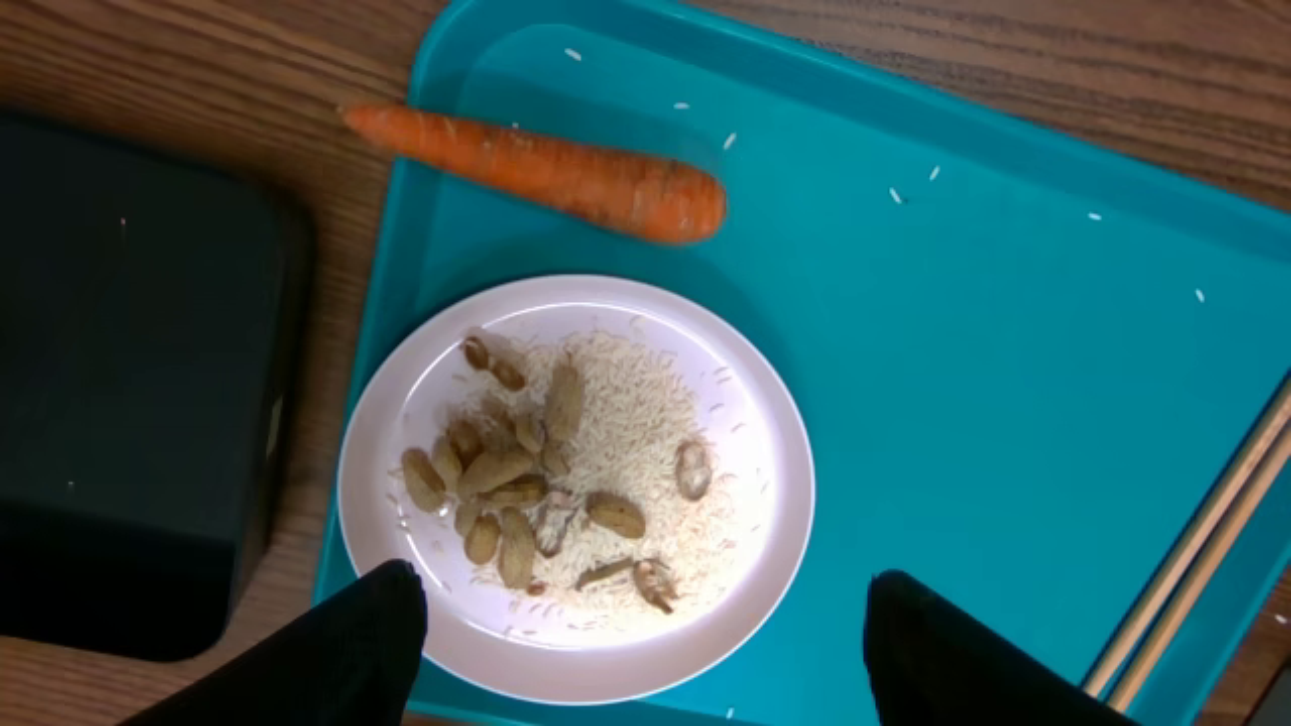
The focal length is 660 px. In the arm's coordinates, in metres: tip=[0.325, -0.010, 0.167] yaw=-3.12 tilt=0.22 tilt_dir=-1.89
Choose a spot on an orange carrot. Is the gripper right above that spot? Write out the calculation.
Orange carrot: pixel (642, 194)
Where the gripper would land: (613, 348)
Gap right in the image ≈ 0.009 m
Gap up in the image ≈ 0.058 m
Image right, in the arm's axes = (cos(yaw), sin(yaw)) = (cos(-3.12), sin(-3.12)) = (-1.000, -0.022)
Image up, in the arm's axes = (-sin(yaw), cos(yaw)) = (0.022, -1.000)
Move = gap right × image right + gap up × image up = 0.009 × (-1.000, -0.022) + 0.058 × (0.022, -1.000) = (-0.008, -0.058) m
Goal = tip + move = (0.325, -0.010) + (-0.008, -0.058) = (0.317, -0.068) m
Distance to move = √((-0.008)² + (-0.058)²) = 0.059 m
Lined up (within 0.02 m)? 0.059 ≥ 0.02, so no
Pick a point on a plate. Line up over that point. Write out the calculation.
Plate: pixel (585, 656)
Where the gripper would land: (613, 348)
Gap right in the image ≈ -0.013 m
Gap up in the image ≈ -0.141 m
Image right, in the arm's axes = (cos(yaw), sin(yaw)) = (cos(-3.12), sin(-3.12)) = (-1.000, -0.022)
Image up, in the arm's axes = (-sin(yaw), cos(yaw)) = (0.022, -1.000)
Move = gap right × image right + gap up × image up = -0.013 × (-1.000, -0.022) + (-0.141) × (0.022, -1.000) = (0.010, 0.141) m
Goal = tip + move = (0.325, -0.010) + (0.010, 0.141) = (0.335, 0.131) m
Distance to move = √(0.010² + 0.141²) = 0.141 m
Already lined up (within 0.02 m)? 0.141 ≥ 0.02, so no
